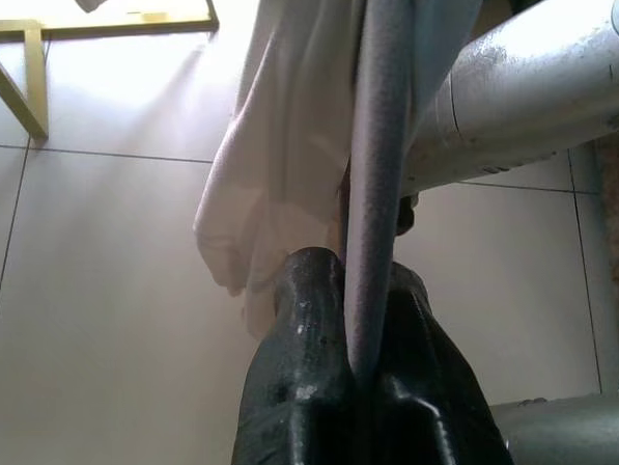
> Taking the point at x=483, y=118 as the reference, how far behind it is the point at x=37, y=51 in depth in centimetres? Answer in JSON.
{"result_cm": 53.6}
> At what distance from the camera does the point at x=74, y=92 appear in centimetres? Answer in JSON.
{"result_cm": 77.8}
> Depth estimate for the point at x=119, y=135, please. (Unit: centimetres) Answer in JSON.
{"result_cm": 77.8}
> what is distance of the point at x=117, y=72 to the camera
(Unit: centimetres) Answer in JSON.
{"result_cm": 79.7}
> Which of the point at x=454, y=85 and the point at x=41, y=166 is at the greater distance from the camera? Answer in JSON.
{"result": "point at x=41, y=166"}
